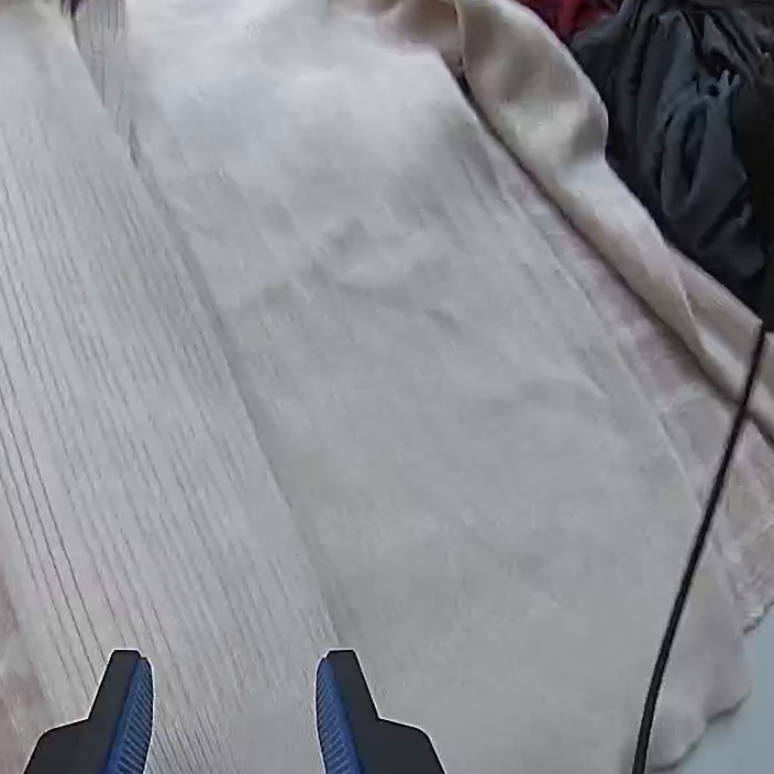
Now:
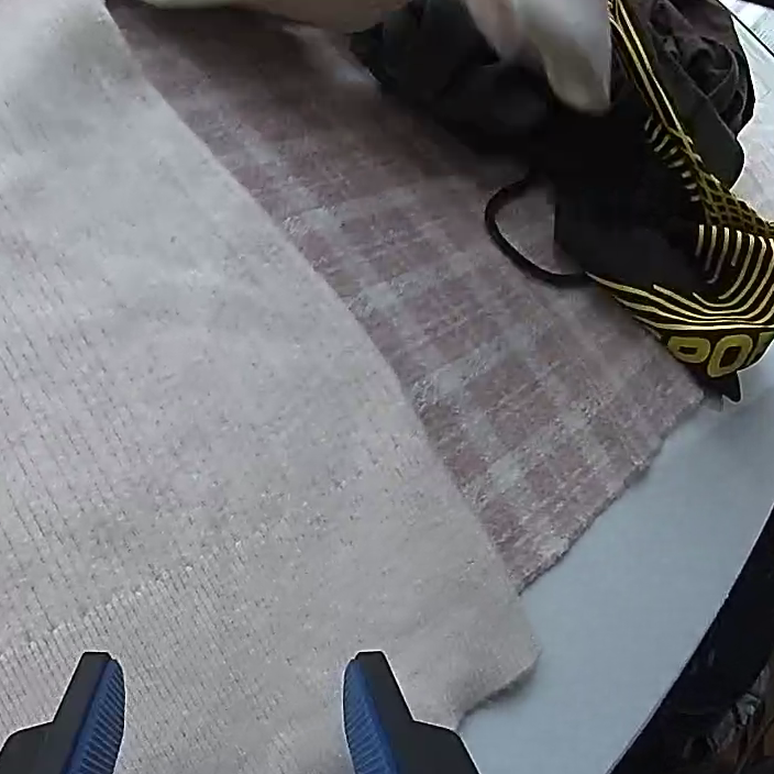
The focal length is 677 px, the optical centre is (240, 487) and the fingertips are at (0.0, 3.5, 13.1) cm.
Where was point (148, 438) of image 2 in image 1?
[544, 491]
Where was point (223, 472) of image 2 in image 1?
[588, 525]
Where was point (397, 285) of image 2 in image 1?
[671, 396]
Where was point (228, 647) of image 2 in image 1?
[590, 656]
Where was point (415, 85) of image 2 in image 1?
[686, 231]
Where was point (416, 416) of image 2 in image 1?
[693, 500]
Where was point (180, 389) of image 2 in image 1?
[560, 457]
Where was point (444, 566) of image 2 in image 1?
[708, 611]
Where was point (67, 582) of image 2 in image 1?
[500, 595]
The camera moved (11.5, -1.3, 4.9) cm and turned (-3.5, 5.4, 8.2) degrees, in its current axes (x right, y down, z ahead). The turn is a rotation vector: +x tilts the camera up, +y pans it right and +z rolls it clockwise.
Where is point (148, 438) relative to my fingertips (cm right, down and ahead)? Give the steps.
Match in image 1: (544, 491)
Lens distortion: too large to triangulate
Estimated depth ~ 19.2 cm
Right of the camera = (x - centre x) * depth / focal length = (148 - 240) * 19.2 / 677 = -2.6 cm
Down from the camera = (y - centre y) * depth / focal length = (438 - 487) * 19.2 / 677 = -1.4 cm
Offset = (right, down, depth) - fingertips = (-2.6, -1.4, 19.2) - (0.0, 3.5, 13.1) = (-2.6, -4.9, 6.1) cm
Would the fingertips close on that exact spot? no
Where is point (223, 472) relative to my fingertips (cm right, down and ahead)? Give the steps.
Match in image 1: (588, 525)
Lens distortion: too large to triangulate
Estimated depth ~ 19.5 cm
Right of the camera = (x - centre x) * depth / focal length = (223 - 240) * 19.5 / 677 = -0.5 cm
Down from the camera = (y - centre y) * depth / focal length = (472 - 487) * 19.5 / 677 = -0.4 cm
Offset = (right, down, depth) - fingertips = (-0.5, -0.4, 19.5) - (0.0, 3.5, 13.1) = (-0.5, -3.9, 6.4) cm
Would the fingertips close on that exact spot? no
